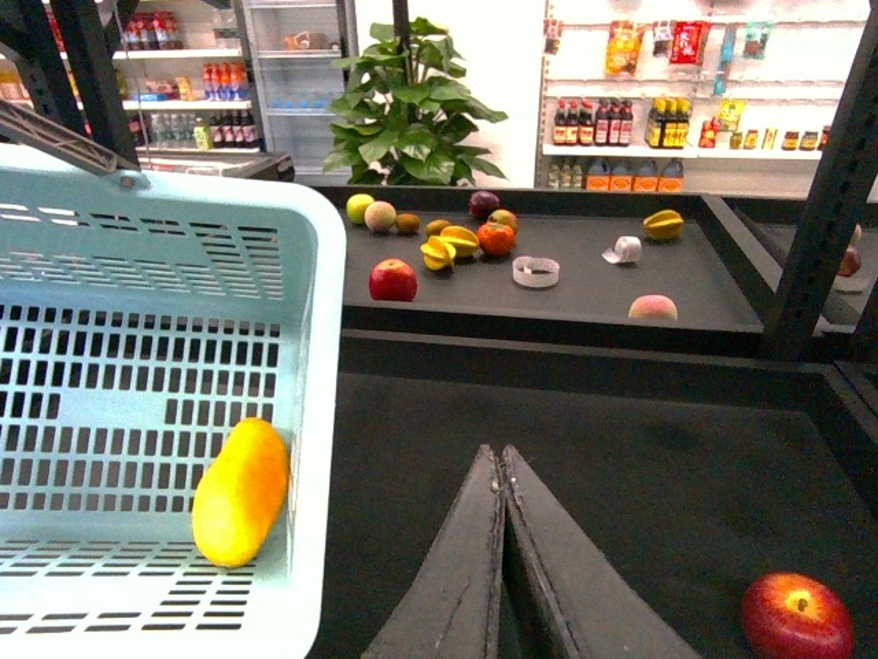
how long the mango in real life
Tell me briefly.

I'd say 10.6 centimeters.

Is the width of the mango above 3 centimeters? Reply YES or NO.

YES

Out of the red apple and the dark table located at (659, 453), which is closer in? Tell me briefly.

Looks like the red apple.

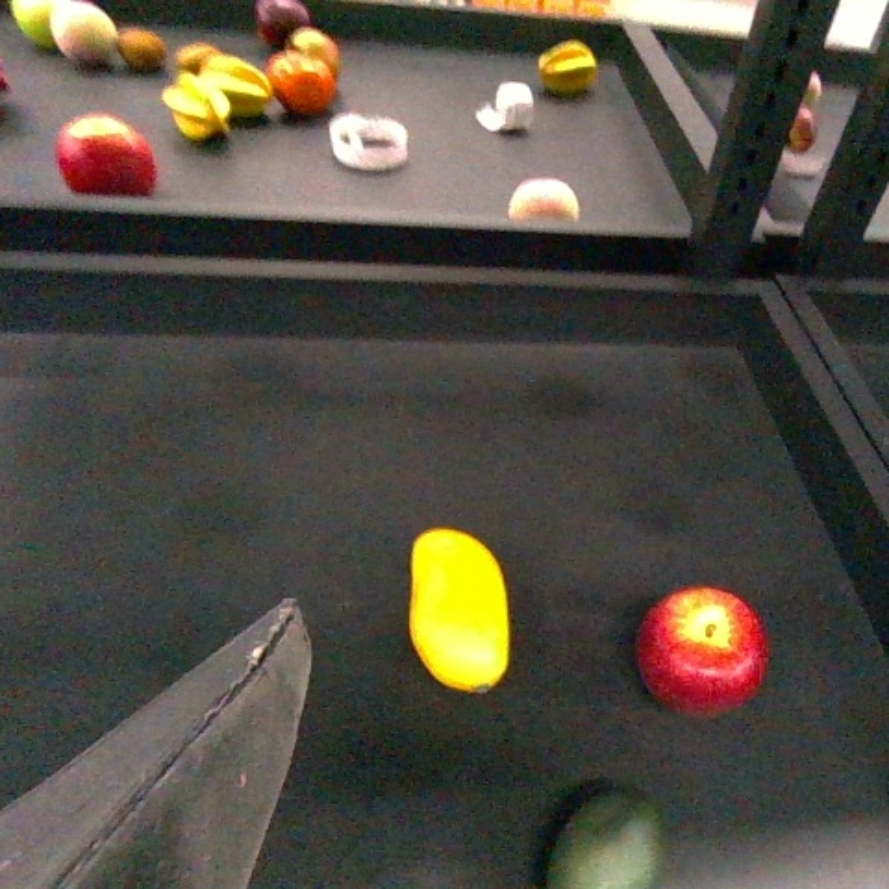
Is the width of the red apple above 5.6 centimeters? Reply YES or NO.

YES

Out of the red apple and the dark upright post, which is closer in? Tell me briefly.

Looks like the red apple.

